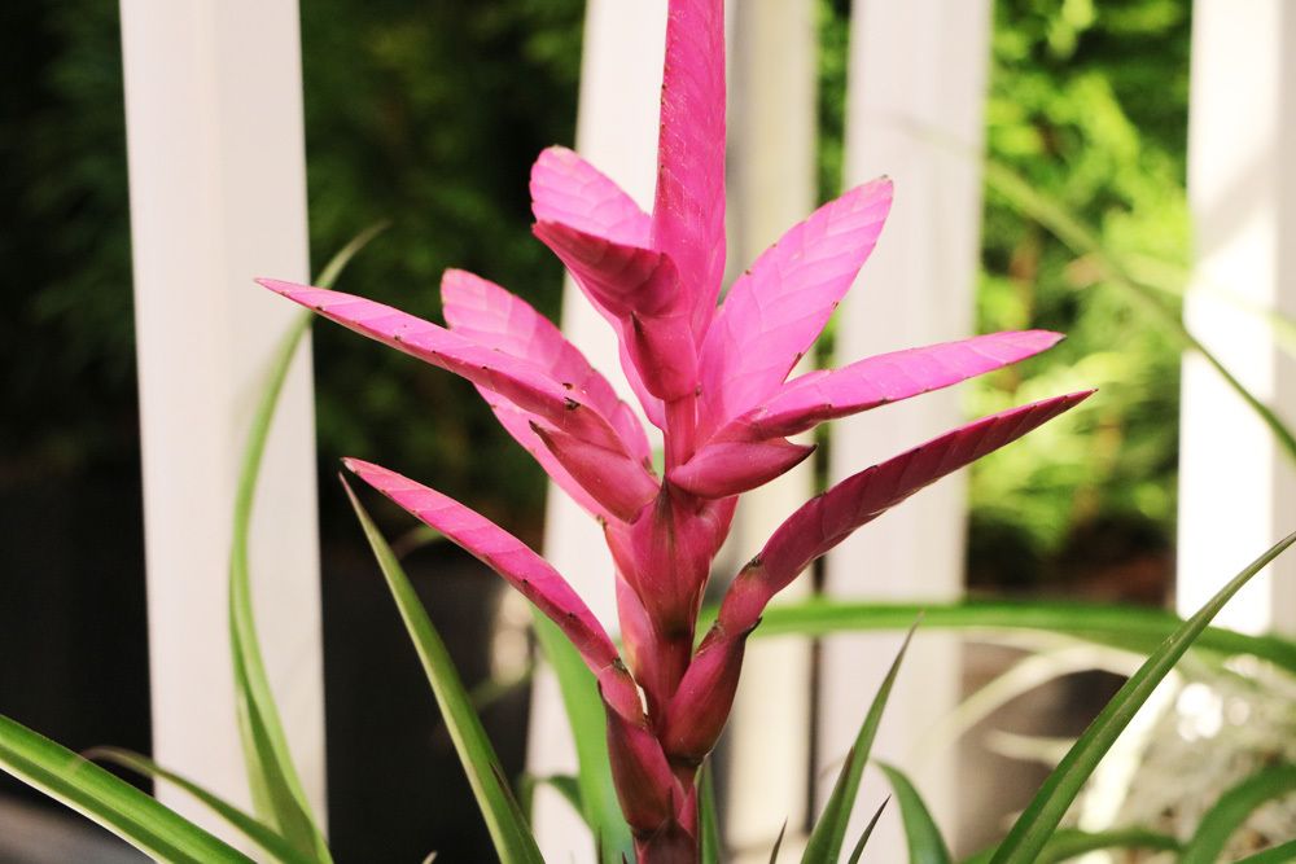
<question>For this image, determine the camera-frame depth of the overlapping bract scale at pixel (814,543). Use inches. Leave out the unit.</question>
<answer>14.3</answer>
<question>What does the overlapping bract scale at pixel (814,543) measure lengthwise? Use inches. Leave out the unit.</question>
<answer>4.3</answer>
